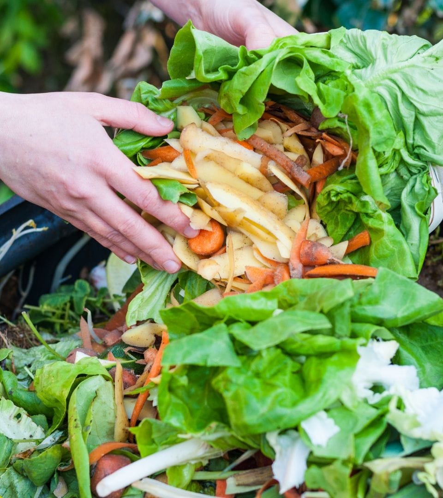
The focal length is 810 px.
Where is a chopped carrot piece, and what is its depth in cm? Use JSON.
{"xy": [147, 381], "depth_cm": 69.6}
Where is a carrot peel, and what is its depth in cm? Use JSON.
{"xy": [342, 271], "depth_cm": 67.1}
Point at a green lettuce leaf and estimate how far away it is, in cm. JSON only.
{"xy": [150, 294], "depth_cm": 75.8}
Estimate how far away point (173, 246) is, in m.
0.731
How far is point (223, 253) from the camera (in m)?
0.712
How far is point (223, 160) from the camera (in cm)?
70.4
